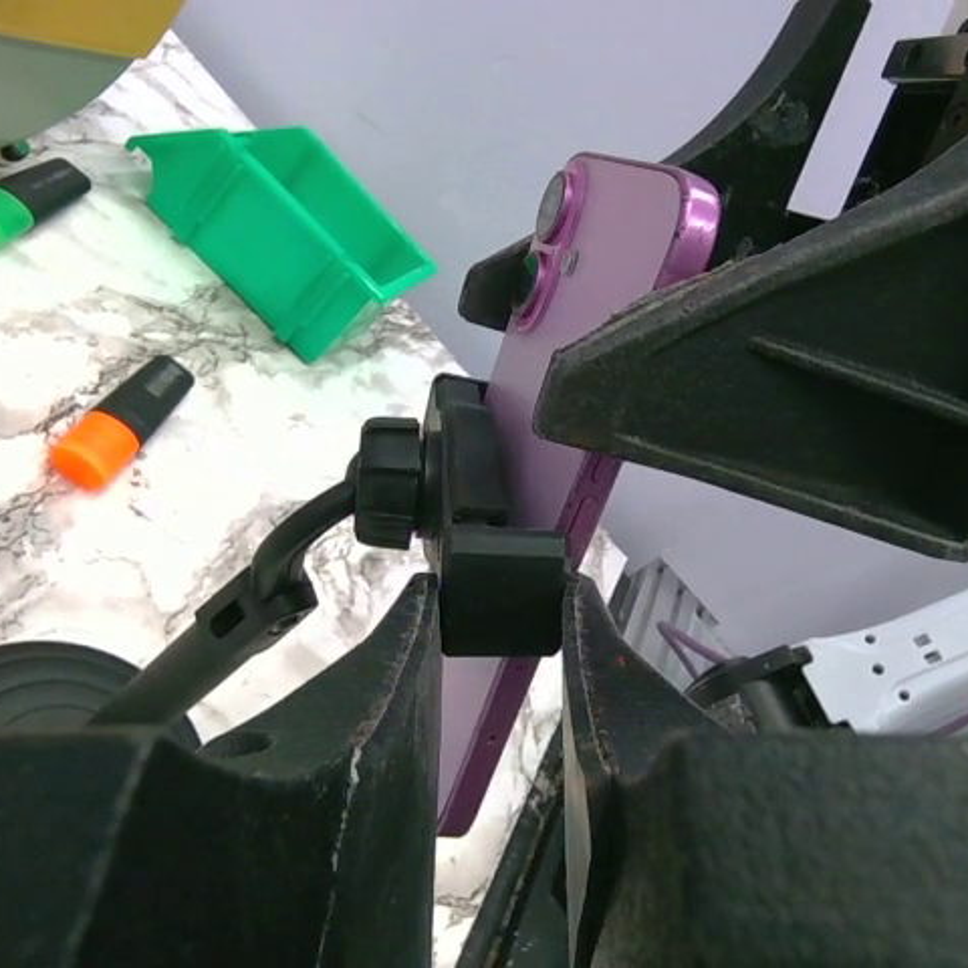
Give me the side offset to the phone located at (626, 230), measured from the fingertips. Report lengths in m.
right: 0.02
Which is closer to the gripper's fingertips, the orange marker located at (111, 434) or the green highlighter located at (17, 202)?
orange marker
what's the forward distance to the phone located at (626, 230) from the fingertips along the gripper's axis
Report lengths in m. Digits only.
0.05
